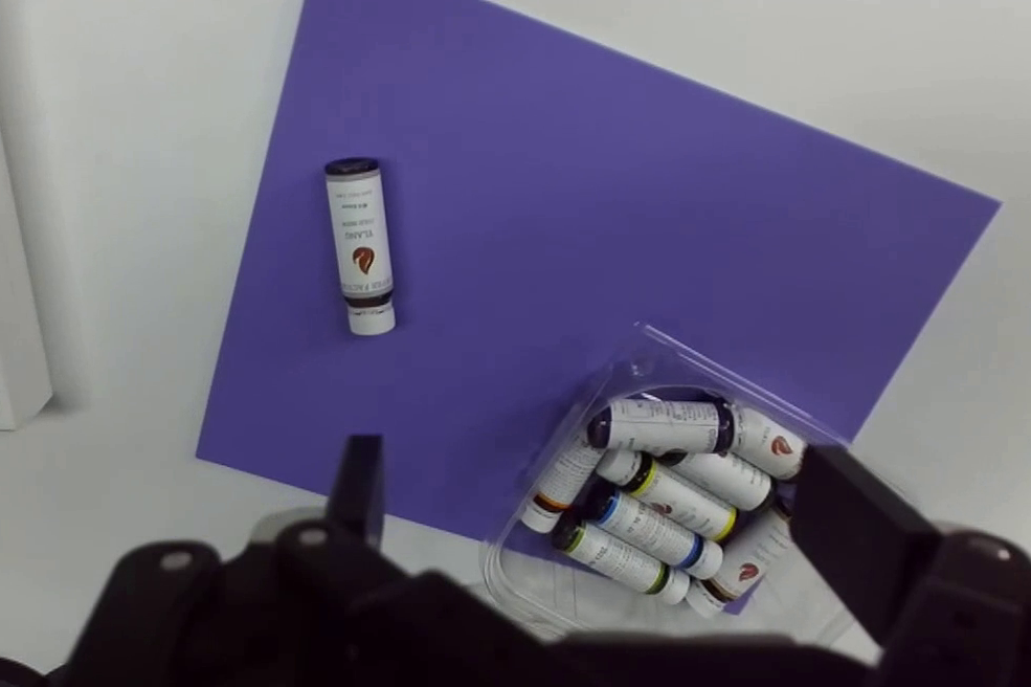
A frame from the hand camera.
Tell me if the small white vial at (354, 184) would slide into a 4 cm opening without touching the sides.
Yes.
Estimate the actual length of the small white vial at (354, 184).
Approx. 8.1 cm.
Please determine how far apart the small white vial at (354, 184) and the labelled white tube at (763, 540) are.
Approx. 27.5 cm.
